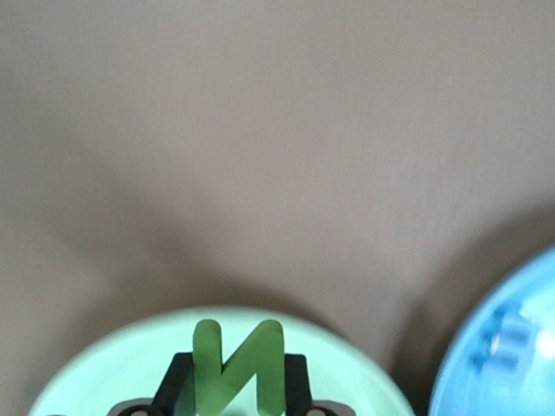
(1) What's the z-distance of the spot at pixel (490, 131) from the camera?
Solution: 21.5 cm
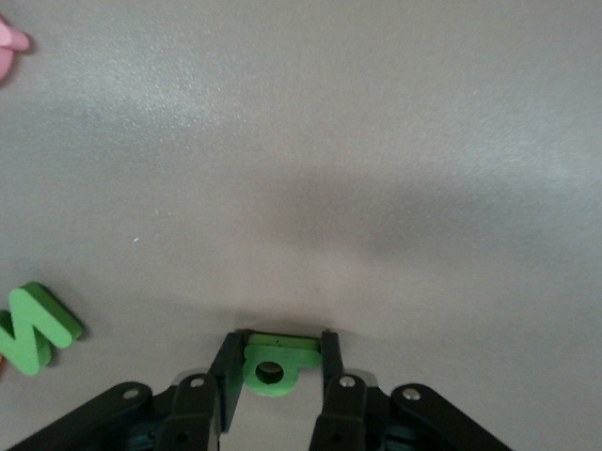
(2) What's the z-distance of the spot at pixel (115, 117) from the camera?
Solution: 14.2 cm
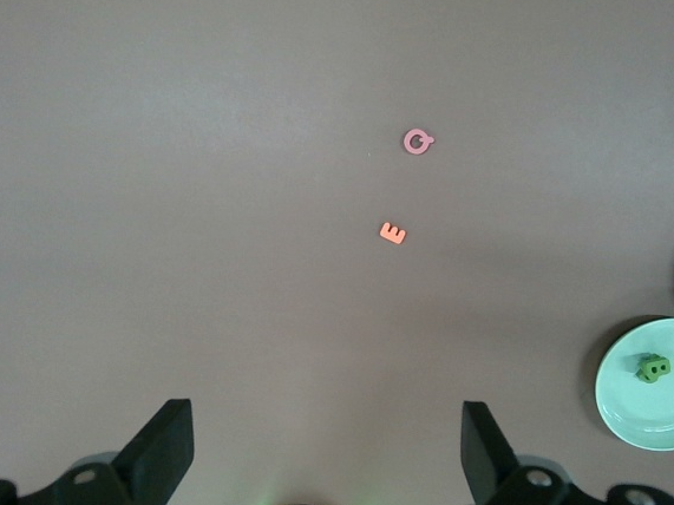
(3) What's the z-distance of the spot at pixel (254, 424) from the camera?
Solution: 70.3 cm
